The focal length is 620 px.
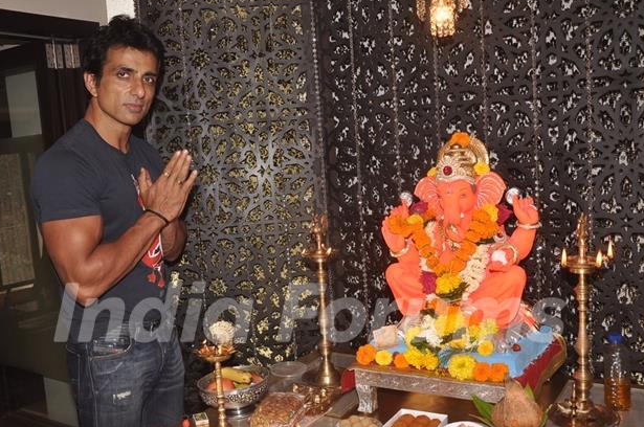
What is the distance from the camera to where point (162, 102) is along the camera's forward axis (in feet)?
11.7

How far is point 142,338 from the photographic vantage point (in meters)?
2.52

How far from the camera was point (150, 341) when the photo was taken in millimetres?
2541

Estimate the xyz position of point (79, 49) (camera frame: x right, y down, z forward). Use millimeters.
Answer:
(-1378, -929, 3499)

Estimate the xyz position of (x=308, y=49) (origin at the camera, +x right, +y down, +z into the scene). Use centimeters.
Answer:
(-8, -91, 345)

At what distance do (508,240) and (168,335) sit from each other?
5.07 ft

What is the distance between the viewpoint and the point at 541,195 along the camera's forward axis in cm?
305

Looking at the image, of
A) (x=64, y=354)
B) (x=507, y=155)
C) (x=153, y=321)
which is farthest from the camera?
(x=64, y=354)

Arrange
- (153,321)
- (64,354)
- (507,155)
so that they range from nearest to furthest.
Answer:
(153,321)
(507,155)
(64,354)

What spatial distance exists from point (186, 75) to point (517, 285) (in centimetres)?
212

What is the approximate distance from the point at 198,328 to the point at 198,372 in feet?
0.85

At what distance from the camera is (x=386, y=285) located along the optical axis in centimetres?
348

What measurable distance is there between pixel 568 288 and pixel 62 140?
2420 mm

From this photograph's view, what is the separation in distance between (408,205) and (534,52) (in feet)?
3.12

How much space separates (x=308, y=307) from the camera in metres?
3.59

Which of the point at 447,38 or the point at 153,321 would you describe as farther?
the point at 447,38

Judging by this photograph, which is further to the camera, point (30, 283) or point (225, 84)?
point (30, 283)

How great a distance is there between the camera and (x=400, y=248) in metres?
2.92

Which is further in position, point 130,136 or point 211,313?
point 211,313

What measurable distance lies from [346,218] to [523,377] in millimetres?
1438

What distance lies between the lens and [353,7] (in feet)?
11.3

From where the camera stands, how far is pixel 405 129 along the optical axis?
3361 millimetres

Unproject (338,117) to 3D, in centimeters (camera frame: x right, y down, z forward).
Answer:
(10, -55, 354)
